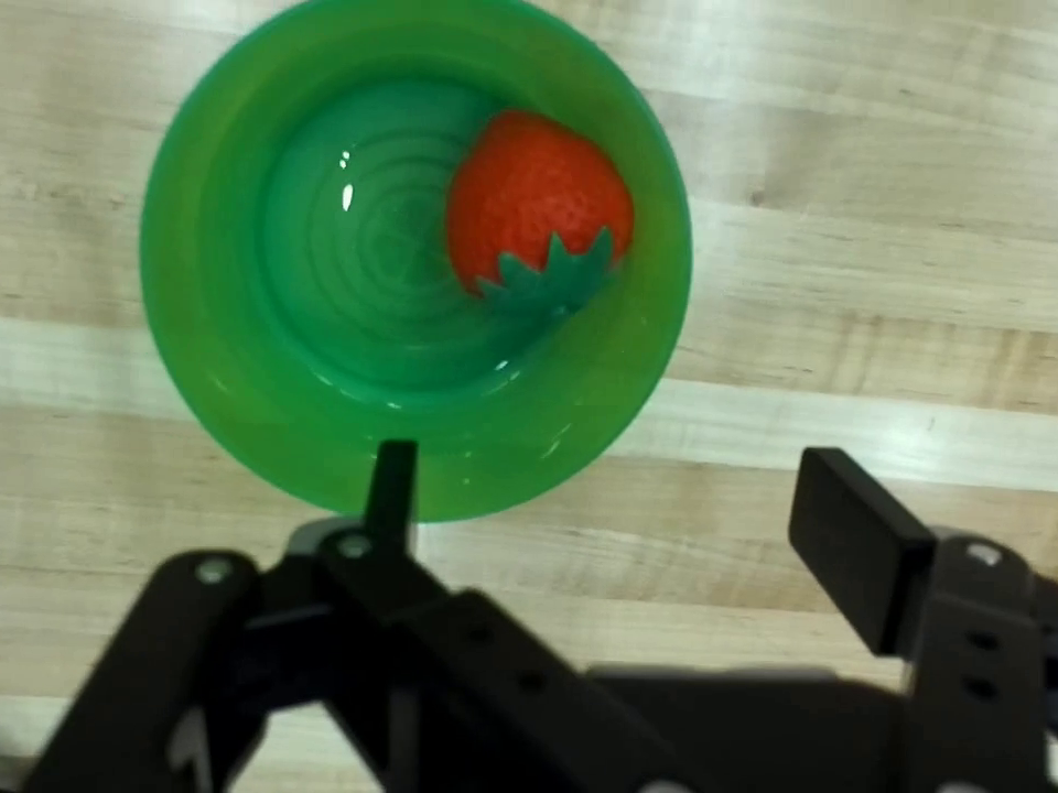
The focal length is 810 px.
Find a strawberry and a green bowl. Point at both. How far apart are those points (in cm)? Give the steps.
Strawberry: at (540, 199), depth ≈ 18.4 cm
Green bowl: at (330, 345), depth ≈ 22.5 cm
Gap in the image plane ≈ 6.3 cm
Depth gap = 22.5 − 18.4 = 4.1 cm
Total distance = √(gap in the image plane² + depth gap²) = √(6.3² + 4.1²) = 7.5 cm
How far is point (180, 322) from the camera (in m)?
0.189
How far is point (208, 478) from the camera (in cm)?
24.5
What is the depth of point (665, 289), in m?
0.201
